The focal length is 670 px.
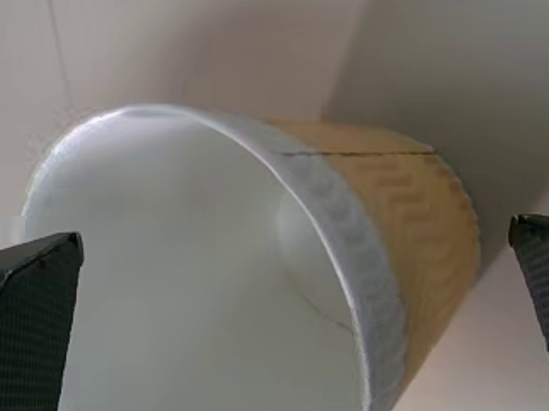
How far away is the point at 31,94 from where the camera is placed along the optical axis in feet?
0.789

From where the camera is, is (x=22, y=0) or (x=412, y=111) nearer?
(x=412, y=111)

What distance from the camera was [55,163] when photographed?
4.62 inches

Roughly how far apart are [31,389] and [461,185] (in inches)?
4.39

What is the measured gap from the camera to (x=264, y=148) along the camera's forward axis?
0.328ft

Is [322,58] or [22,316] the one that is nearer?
[22,316]

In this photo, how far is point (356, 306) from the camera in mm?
97

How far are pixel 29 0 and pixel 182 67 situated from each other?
0.250 feet

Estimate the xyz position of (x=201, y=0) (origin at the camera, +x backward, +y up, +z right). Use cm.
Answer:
(-19.3, 6.0, -2.1)

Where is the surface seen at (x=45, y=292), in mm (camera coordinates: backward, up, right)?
(-87, -11, -30)

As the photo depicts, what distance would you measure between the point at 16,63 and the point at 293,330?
0.151 meters

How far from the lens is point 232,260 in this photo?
0.554ft

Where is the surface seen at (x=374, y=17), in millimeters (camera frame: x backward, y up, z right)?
(-168, 47, 25)

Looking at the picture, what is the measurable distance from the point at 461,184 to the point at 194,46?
3.39 inches

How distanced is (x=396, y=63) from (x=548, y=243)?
81 millimetres

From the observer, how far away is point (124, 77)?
0.214m

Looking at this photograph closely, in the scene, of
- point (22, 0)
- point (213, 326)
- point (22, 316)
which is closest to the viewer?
point (22, 316)

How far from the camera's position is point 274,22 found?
18.1 cm

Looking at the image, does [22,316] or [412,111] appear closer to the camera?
[22,316]

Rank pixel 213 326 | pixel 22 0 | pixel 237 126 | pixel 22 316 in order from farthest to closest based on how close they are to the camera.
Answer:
pixel 22 0 > pixel 213 326 > pixel 237 126 > pixel 22 316

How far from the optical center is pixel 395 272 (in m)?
0.109

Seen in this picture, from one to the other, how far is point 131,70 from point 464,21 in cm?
10.5

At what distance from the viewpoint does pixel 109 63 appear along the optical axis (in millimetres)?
217
